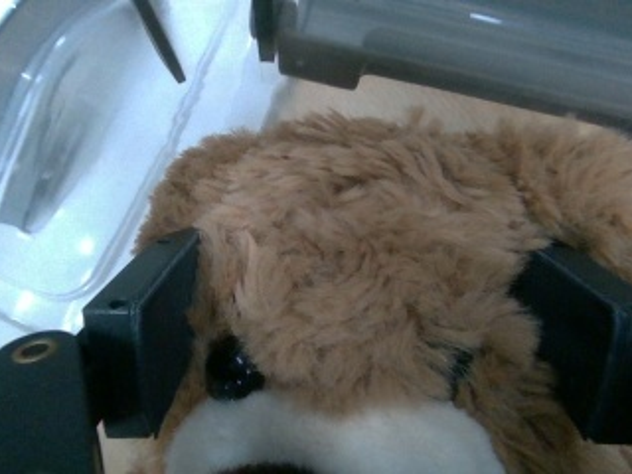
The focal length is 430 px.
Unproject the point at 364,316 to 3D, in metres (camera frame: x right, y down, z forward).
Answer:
(0.009, 0.015, 0.082)

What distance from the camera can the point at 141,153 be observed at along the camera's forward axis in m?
0.191

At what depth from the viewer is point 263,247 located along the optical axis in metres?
0.087

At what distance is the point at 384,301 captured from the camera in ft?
0.271

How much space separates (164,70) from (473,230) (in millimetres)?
169

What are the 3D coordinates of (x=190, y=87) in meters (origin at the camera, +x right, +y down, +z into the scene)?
(-0.058, -0.069, 0.196)

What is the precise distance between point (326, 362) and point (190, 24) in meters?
0.185

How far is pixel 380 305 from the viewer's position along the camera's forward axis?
3.24 inches

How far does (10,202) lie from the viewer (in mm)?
185

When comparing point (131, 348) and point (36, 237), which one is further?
point (36, 237)

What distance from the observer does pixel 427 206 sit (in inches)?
3.46

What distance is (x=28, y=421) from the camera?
0.052 metres

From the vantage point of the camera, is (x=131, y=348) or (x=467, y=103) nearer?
(x=131, y=348)

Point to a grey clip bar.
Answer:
(486, 48)

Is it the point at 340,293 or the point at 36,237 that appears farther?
the point at 36,237

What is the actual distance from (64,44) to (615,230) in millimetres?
230

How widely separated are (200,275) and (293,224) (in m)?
0.022

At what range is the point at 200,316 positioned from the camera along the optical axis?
8.8cm
